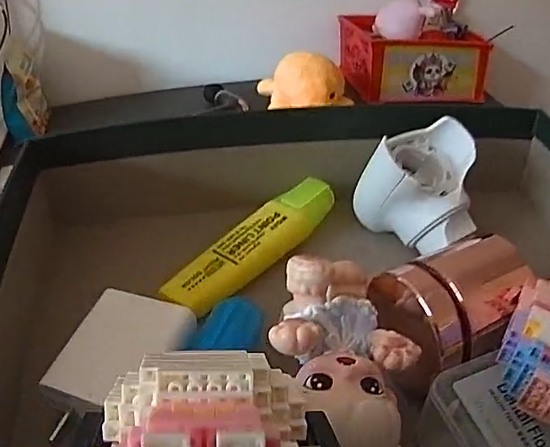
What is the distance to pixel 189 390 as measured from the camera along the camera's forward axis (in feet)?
0.321

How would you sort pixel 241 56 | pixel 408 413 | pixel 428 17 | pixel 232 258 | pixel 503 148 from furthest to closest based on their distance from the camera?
pixel 241 56 > pixel 428 17 > pixel 503 148 > pixel 232 258 > pixel 408 413

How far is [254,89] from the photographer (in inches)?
46.00

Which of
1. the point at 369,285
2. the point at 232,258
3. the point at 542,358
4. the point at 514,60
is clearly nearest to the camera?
the point at 542,358

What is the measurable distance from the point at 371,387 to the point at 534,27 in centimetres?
156.7

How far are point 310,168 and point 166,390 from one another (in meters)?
0.183

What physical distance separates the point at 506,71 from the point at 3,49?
4.504 feet

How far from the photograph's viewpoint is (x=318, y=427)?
0.106 m

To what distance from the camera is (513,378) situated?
137 mm

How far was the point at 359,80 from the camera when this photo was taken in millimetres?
1189

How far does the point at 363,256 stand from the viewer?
243mm

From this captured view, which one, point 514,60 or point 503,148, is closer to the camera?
point 503,148

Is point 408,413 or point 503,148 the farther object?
point 503,148

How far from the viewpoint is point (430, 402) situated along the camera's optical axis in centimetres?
14.8

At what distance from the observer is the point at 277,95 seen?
105.7 centimetres

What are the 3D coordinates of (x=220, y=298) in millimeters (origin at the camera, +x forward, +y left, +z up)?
(210, 22, -31)

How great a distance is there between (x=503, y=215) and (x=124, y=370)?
0.219 metres

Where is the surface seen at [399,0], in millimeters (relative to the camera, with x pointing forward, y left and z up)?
(1127, -304, 527)

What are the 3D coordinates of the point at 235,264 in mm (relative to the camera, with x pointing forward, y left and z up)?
(218, 16, -17)

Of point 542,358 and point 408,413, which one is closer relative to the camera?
point 542,358

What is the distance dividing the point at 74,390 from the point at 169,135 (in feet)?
0.439

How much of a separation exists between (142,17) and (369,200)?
106.7cm

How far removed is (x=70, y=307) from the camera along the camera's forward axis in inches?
8.28
